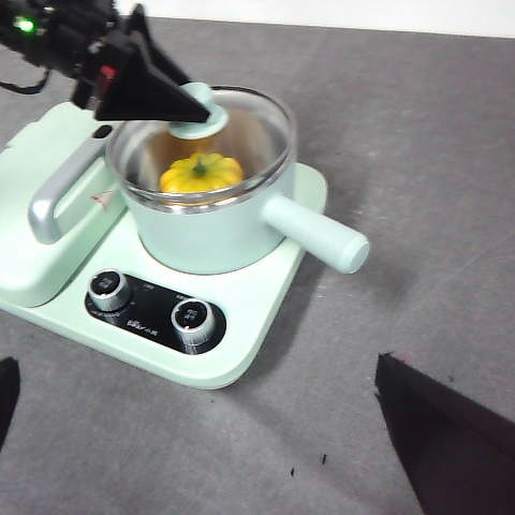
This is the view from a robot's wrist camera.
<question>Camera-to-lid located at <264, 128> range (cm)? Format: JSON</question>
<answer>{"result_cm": 41.8}</answer>
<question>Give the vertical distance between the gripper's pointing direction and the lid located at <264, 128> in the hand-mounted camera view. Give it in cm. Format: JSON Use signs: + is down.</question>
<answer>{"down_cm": -2.4}</answer>
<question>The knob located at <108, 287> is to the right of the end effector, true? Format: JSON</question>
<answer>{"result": false}</answer>
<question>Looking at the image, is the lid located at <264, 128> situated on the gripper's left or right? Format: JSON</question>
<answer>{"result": "right"}</answer>
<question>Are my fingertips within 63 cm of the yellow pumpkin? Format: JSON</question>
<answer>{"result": true}</answer>
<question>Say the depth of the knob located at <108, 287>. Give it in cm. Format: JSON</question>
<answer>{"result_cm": 41.2}</answer>
